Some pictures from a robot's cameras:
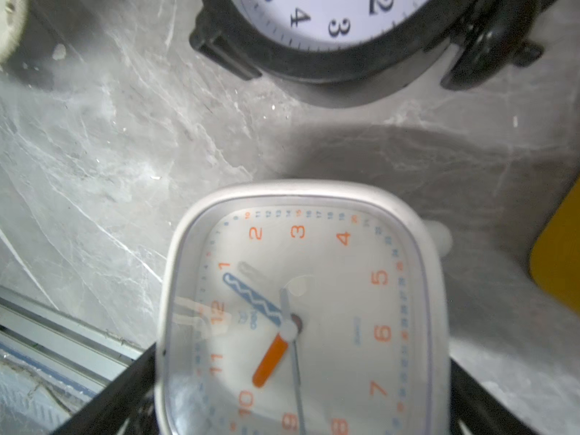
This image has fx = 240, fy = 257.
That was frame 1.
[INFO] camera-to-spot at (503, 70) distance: 3.7 inches
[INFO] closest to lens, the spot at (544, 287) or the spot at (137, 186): the spot at (544, 287)
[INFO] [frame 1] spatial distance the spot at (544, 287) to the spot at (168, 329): 5.8 inches
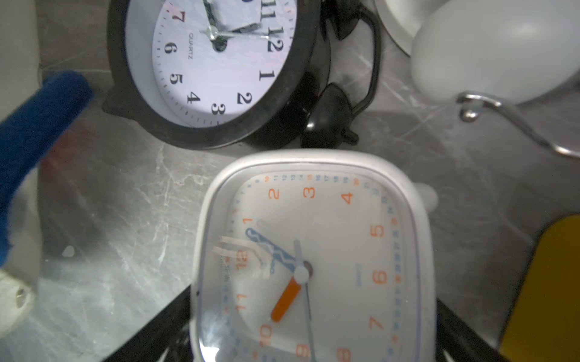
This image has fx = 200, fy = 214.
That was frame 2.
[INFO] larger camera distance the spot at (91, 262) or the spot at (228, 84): the spot at (91, 262)
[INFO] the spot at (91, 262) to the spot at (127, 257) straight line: 1.4 inches
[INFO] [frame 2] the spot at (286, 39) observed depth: 3.6 inches
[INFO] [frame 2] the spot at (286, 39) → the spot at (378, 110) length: 2.3 inches
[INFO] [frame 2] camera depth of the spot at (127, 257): 5.9 inches
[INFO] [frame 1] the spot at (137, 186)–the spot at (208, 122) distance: 2.7 inches
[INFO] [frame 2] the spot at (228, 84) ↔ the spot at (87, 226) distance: 6.4 inches
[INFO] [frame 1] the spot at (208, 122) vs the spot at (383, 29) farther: the spot at (208, 122)
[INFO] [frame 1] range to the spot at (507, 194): 4.0 inches
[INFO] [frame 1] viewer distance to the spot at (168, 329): 3.4 inches
